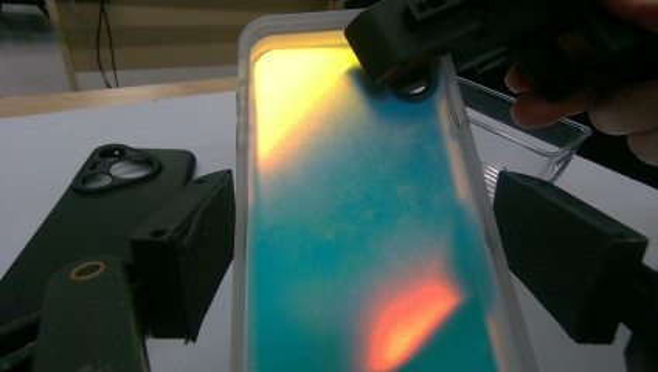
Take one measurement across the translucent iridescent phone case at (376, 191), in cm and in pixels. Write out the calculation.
True span ≈ 6.8 cm
Endpoints: (237, 191), (484, 192)
Apparent span = √((484 − 237)² + (192 − 191)²) = 247 px
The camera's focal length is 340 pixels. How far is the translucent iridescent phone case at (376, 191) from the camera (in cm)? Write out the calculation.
Depth = focal length × true span / apparent span = 340 × 6.8 / 247 = 9.4 cm
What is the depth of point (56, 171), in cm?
25.2
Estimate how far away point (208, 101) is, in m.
0.393
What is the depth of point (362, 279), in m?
0.086
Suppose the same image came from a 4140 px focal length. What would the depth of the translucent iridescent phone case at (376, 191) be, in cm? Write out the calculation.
Depth = focal length × true span / apparent span = 4140 × 6.8 / 247 = 114.0 cm
